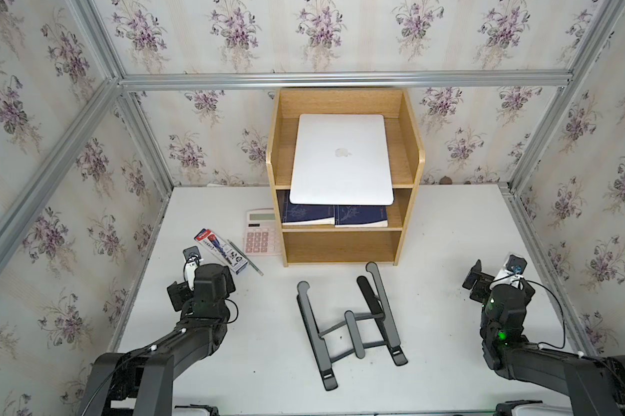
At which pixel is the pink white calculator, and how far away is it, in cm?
(261, 232), 108.1 cm
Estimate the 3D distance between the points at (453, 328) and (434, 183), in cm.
53.9
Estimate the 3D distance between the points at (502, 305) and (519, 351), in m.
0.08
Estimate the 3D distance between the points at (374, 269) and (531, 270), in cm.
48.7
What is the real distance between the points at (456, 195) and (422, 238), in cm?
25.0
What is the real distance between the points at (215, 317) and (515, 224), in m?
0.92
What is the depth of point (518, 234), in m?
1.11
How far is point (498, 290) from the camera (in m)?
0.70
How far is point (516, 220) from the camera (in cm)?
116.5
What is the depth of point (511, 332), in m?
0.70
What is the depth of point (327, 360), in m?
0.83
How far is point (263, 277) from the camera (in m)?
1.02
